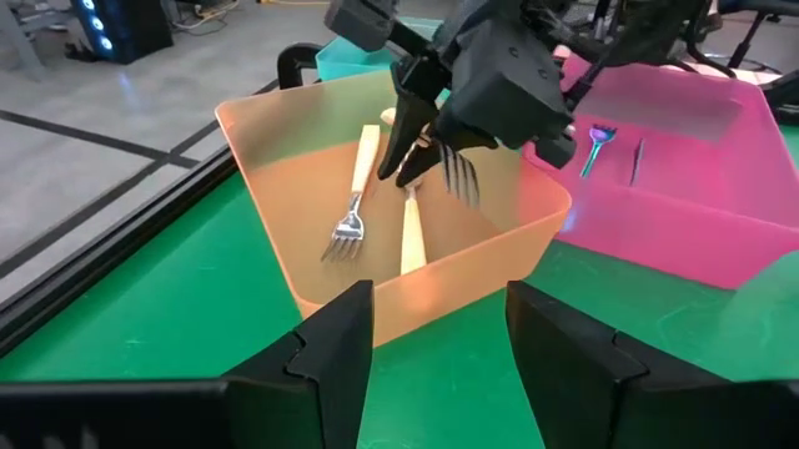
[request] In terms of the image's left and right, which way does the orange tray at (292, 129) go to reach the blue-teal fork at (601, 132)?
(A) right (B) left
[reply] A
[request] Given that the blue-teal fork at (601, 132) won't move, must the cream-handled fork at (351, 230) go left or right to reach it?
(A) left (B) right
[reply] B
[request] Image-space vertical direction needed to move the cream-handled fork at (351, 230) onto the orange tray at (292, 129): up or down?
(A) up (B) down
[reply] A
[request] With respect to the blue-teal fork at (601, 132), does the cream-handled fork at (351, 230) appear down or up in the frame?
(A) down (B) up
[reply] A
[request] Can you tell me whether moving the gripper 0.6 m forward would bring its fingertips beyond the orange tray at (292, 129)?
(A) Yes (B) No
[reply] A
